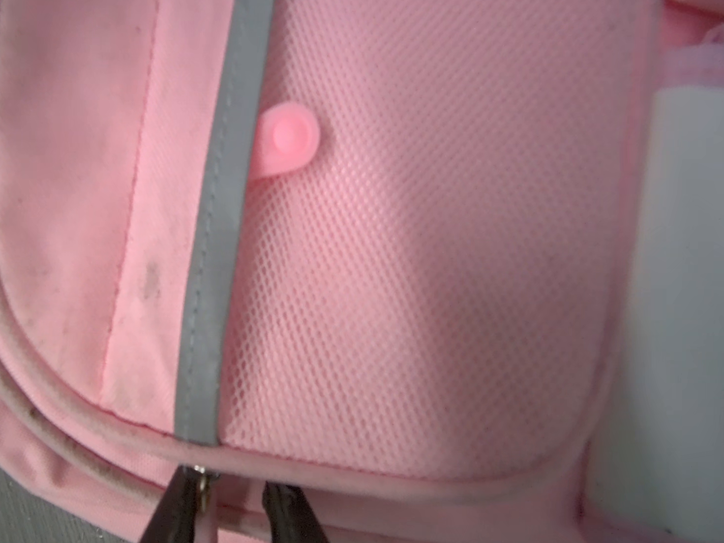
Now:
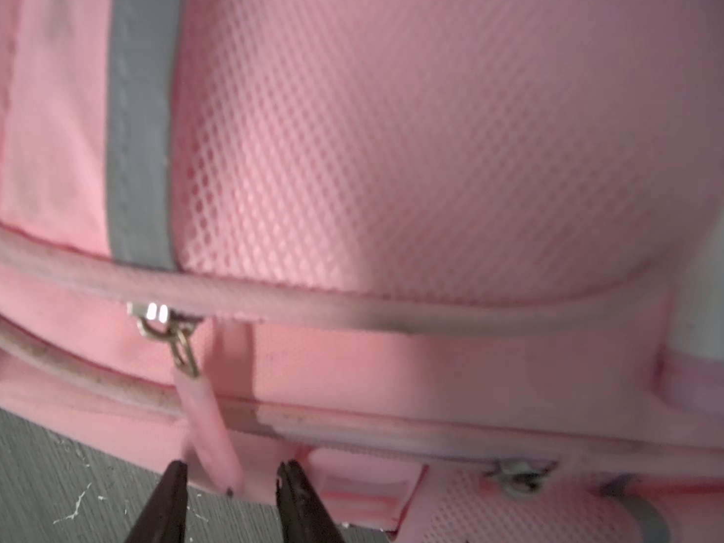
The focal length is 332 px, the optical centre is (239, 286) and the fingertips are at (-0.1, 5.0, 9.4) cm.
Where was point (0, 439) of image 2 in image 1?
[22, 507]
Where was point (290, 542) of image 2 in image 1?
out of view
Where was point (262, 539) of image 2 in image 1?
out of view
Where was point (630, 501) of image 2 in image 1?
out of view
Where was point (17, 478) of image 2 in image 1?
out of view
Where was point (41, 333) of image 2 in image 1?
[105, 455]
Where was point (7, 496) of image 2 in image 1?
out of view
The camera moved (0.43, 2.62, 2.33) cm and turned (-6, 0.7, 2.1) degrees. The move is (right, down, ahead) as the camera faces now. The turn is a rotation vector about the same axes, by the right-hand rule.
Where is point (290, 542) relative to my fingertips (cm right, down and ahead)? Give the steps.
Same point in image 1: out of view, so can't triangulate
Depth by eye ≈ 7.7 cm
Right of the camera ≈ 1.2 cm
Down from the camera ≈ 5.6 cm
Offset = (right, down, depth) − fingertips = (1.2, 5.6, 7.7) − (-0.1, 5.0, 9.4) = (1.3, 0.6, -1.7) cm
Between the fingers? yes
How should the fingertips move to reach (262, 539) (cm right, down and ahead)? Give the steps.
Same point in image 1: out of view, so can't triangulate
Depth by eye ≈ 17.8 cm
Right of the camera ≈ 1.3 cm
Down from the camera ≈ 12.7 cm
Offset = (right, down, depth) − fingertips = (1.3, 12.7, 17.8) − (-0.1, 5.0, 9.4) = (1.4, 7.7, 8.4) cm
Between the fingers? no
